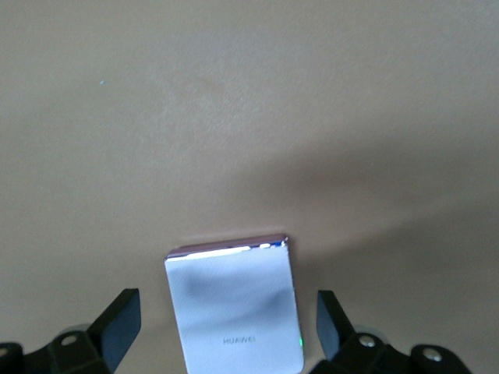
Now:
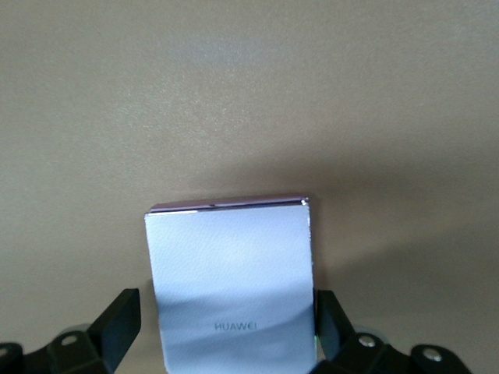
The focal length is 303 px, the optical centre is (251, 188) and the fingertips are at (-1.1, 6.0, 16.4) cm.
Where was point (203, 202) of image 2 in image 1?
[208, 246]
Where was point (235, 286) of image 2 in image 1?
[236, 310]
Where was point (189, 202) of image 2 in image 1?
[198, 247]
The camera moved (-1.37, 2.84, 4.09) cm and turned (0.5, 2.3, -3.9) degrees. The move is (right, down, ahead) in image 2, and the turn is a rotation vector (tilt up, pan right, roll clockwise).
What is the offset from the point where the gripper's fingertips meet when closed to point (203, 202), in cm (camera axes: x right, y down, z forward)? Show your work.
Same point in image 1: (208, 246)
Lens distortion: small
Without the rotation = (208, 246) rotated by (-0.5, -2.3, 3.9) degrees = (191, 246)
Shift in y = 246 - 202 = 44 px
Pixels from centre = 246 - 188 = 58 px
Depth = (focal length * move down - pixels from centre * move ahead) / shift = (303 * 2.84 - 58 * 4.09) / 44 = (860.52 - 237.22) / 44 = 623.3 / 44 = 14.2 cm
Right of the camera = (x - centre x) * depth / focal length = (203 - 251) * 14.2 / 303 = -2.2 cm
Down from the camera = (y - centre y) * depth / focal length = (202 - 188) * 14.2 / 303 = 0.7 cm
Offset = (right, down, depth) - fingertips = (-2.2, 0.7, 14.2) - (-1.1, 6.0, 16.4) = (-1.1, -5.3, -2.2) cm
Is that point where the fingertips would close? no
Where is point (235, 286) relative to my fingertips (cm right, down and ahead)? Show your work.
Same point in image 1: (236, 310)
Lens distortion: small
Without the rotation = (236, 310) rotated by (-0.5, -2.3, 3.9) degrees = (215, 312)
Shift in y = 312 - 286 = 26 px
Pixels from centre = 312 - 188 = 124 px
Depth = (focal length * move down - pixels from centre * move ahead) / shift = (303 * 2.84 - 124 * 4.09) / 26 = (860.52 - 507.16) / 26 = 353.36 / 26 = 13.6 cm
Right of the camera = (x - centre x) * depth / focal length = (235 - 251) * 13.6 / 303 = -0.7 cm
Down from the camera = (y - centre y) * depth / focal length = (286 - 188) * 13.6 / 303 = 4.4 cm
Offset = (right, down, depth) - fingertips = (-0.7, 4.4, 13.6) - (-1.1, 6.0, 16.4) = (0.4, -1.6, -2.8) cm
Is that point where the fingertips would close? no
